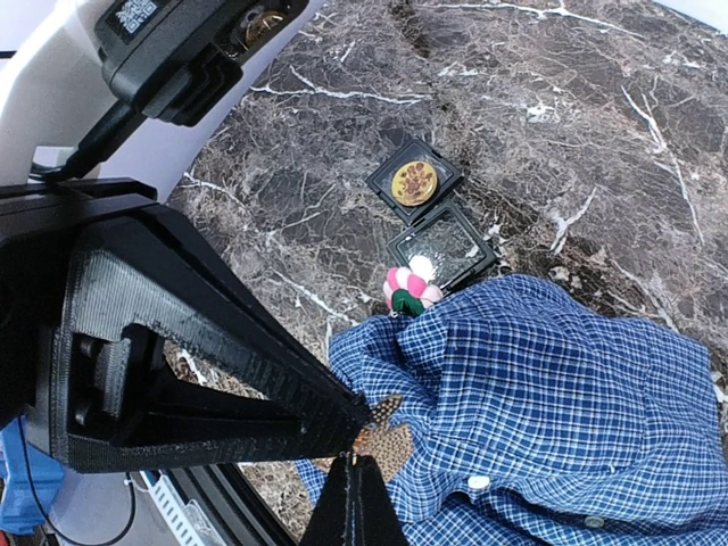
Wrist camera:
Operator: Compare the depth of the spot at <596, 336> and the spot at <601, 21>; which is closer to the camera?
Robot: The spot at <596, 336>.
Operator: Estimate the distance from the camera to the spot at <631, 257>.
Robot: 25 centimeters.
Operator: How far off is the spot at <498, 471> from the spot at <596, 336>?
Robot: 8 centimeters.
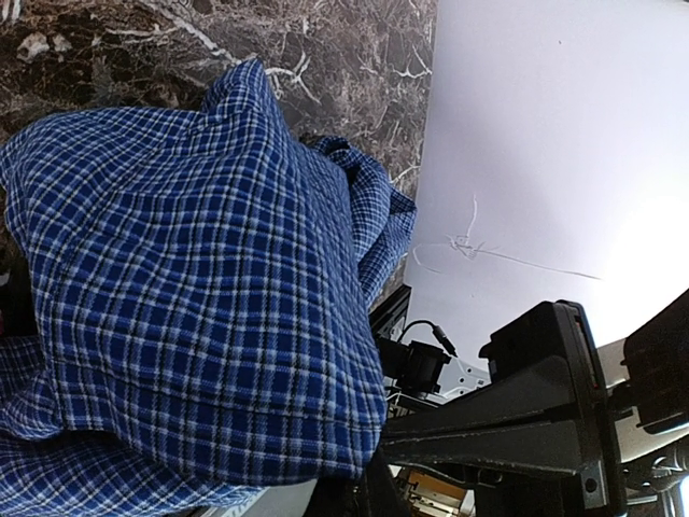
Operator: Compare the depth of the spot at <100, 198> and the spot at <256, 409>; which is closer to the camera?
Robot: The spot at <256, 409>.
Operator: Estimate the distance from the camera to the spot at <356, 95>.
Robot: 39 centimeters.
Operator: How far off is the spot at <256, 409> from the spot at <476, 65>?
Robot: 70 centimeters.
